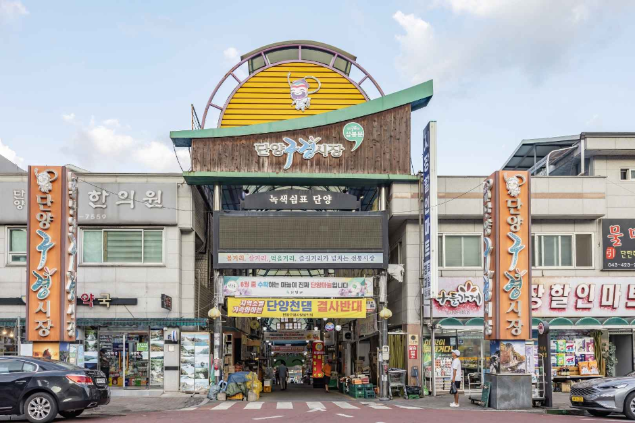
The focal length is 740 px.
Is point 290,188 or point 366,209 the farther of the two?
point 366,209

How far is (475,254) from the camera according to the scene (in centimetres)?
2988

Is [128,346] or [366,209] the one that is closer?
[128,346]

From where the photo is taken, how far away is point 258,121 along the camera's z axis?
1219 inches

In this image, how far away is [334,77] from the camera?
104 feet

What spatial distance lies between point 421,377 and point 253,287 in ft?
23.6

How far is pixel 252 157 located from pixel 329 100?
4.78 m

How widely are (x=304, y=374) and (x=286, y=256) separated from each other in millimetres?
22641

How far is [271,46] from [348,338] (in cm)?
1563

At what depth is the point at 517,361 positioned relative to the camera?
22.1m

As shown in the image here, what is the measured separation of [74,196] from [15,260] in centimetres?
726

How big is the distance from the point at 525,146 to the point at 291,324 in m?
22.1

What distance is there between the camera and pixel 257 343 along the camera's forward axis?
47.6 metres

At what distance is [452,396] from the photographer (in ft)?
89.9

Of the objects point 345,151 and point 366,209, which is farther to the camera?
point 366,209

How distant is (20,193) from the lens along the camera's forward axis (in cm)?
2881

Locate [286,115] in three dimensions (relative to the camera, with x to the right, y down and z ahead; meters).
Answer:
(-1.30, -4.04, 31.19)

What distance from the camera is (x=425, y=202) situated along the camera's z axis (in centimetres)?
2808

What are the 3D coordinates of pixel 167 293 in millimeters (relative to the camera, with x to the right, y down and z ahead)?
(-5787, 3188, 28625)

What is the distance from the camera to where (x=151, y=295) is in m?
28.6

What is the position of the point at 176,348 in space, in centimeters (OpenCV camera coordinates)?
(-541, 527, 2842)
